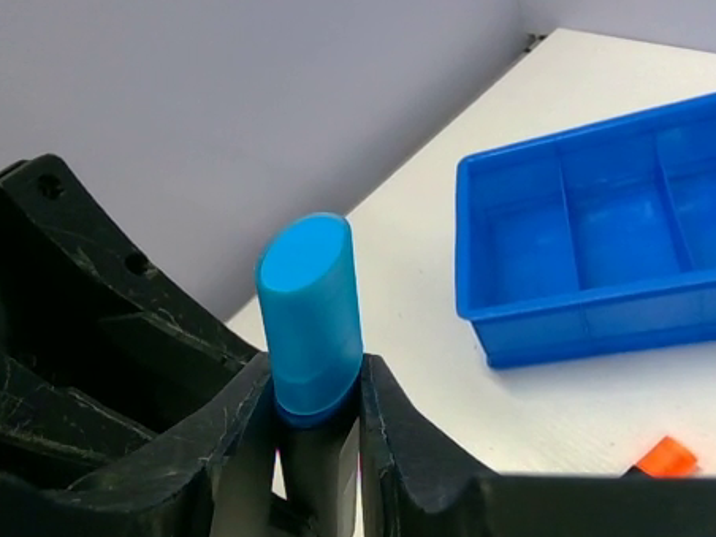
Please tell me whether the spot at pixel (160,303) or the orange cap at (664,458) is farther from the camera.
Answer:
The orange cap at (664,458).
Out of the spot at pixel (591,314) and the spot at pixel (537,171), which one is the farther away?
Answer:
The spot at pixel (537,171).
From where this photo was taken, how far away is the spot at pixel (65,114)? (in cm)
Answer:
57.6 centimeters.
